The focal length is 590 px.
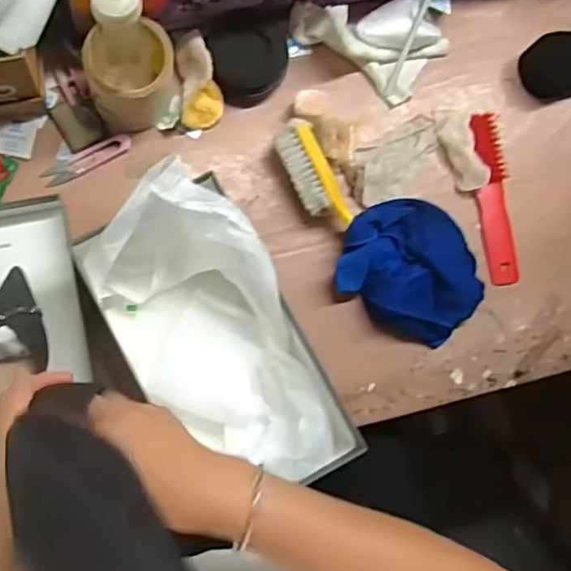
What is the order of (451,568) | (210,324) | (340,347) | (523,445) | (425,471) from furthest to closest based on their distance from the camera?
(425,471)
(523,445)
(340,347)
(210,324)
(451,568)

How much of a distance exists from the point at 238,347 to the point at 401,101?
338 mm

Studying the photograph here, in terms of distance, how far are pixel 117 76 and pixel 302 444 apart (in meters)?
0.42

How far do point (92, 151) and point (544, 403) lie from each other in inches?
38.15

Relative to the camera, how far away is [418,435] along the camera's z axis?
4.637 ft

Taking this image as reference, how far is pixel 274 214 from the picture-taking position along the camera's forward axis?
0.66 metres

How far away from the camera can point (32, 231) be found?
0.58 metres

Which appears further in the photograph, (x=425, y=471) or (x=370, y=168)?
(x=425, y=471)

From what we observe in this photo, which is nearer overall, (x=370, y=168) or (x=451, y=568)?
(x=451, y=568)

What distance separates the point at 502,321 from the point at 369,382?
158 mm

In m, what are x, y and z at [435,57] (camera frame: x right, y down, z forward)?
(0.161, -0.257, 0.721)

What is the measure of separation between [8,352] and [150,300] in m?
0.15

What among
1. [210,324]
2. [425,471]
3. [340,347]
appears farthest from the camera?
[425,471]

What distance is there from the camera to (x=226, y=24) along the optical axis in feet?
2.23

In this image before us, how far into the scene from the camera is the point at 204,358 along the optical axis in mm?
587

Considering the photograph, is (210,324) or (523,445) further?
(523,445)

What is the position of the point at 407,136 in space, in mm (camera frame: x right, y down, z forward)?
(127, -164, 698)

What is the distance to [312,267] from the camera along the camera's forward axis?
2.156ft

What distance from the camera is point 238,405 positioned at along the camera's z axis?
589mm

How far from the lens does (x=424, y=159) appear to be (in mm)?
697

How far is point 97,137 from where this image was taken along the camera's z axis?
2.048 feet

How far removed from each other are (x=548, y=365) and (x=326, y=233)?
0.911ft

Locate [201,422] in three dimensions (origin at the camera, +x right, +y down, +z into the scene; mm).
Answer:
(-88, 138, 584)
